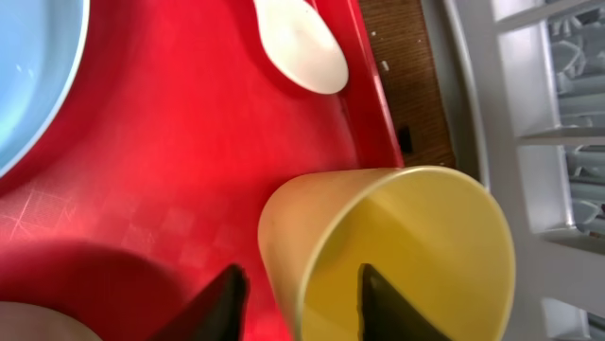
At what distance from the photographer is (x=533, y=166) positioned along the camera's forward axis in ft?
0.476

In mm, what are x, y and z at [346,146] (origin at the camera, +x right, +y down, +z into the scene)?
(24, -14, 169)

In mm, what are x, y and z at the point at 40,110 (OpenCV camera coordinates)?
(-91, -21, 106)

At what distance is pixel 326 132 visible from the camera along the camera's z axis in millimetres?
164

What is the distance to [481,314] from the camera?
10.1cm

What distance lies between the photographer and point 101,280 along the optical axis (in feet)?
0.437

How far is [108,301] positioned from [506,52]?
206mm

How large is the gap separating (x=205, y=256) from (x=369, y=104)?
11.2cm

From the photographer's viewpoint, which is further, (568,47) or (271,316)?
(568,47)

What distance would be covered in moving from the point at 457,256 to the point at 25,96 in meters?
0.167

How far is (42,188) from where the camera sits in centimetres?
12.3

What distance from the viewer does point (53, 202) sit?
4.90 inches

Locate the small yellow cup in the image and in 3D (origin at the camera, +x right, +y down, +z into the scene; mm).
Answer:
[406, 247], at (45, 33, 132)

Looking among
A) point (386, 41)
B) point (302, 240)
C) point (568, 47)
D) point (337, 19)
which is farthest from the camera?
point (568, 47)

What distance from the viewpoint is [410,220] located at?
0.128 m

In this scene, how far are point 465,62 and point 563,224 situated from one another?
0.302 ft

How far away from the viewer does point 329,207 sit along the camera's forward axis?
79 mm

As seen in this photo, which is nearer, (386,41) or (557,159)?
(557,159)
